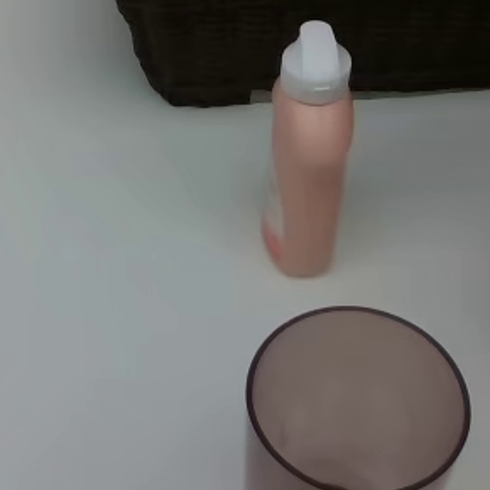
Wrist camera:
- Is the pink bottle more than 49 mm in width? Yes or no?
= no
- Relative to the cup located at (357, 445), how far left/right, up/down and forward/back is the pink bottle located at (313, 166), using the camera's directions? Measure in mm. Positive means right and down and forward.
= (-12, -107, +33)
